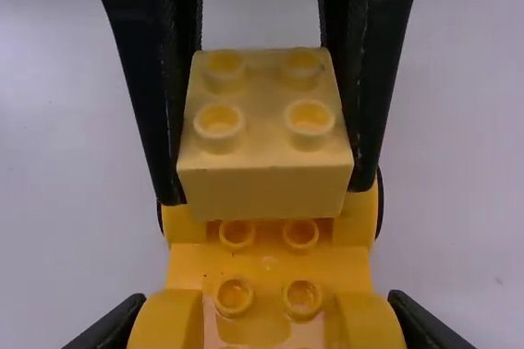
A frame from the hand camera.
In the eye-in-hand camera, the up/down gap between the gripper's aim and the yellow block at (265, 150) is 4.7 cm up.
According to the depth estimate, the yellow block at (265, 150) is 7.2 cm from the camera.
